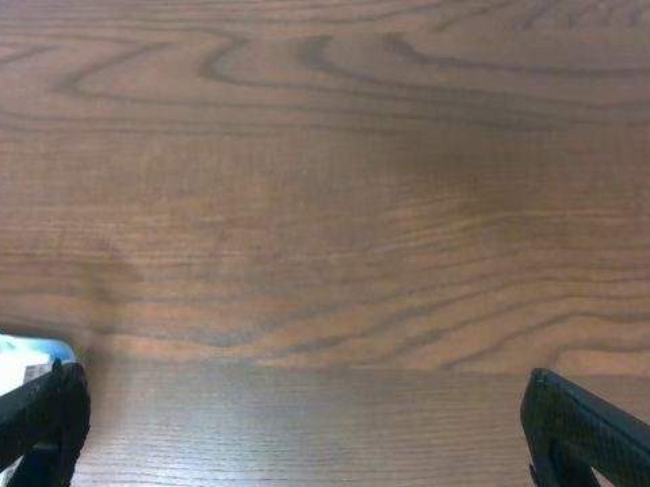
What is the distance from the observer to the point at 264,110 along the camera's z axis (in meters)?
0.38

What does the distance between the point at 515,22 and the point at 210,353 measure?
15.00 inches

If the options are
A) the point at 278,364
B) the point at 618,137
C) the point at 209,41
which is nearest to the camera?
the point at 278,364

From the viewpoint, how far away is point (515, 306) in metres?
0.34

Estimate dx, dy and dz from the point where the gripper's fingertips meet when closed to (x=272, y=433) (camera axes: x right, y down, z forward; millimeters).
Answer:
(-34, 106, 227)

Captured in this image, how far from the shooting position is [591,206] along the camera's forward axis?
350 millimetres

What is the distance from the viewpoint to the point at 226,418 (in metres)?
0.33

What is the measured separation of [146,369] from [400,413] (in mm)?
195

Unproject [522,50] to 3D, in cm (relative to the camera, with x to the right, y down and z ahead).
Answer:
(16.9, -16.6, 38.2)

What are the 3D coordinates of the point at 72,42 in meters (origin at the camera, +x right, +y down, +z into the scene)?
(-0.241, -0.192, 0.403)

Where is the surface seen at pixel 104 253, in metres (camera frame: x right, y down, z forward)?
(-0.184, 0.008, 0.357)

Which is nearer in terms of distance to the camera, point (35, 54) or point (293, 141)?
point (293, 141)

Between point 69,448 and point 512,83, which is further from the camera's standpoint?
point 512,83

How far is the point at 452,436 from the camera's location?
31.6 cm

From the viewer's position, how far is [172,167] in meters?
0.37

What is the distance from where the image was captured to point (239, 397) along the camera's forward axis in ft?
1.08

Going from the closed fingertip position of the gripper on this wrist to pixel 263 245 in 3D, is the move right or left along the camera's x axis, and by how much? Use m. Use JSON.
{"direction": "left", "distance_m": 0.045}

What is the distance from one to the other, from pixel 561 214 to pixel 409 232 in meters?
0.12

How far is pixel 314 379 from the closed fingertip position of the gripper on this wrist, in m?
0.24

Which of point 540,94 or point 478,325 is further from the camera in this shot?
point 540,94

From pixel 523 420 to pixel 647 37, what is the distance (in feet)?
1.38

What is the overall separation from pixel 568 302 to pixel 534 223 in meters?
0.06

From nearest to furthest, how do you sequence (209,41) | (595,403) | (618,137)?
(595,403) → (618,137) → (209,41)

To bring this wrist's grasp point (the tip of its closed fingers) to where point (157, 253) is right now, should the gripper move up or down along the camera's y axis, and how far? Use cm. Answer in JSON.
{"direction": "up", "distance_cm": 2.6}

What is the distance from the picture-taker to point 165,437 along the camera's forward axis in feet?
1.06

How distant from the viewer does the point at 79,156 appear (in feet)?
1.24

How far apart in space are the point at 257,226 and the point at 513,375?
0.22 metres
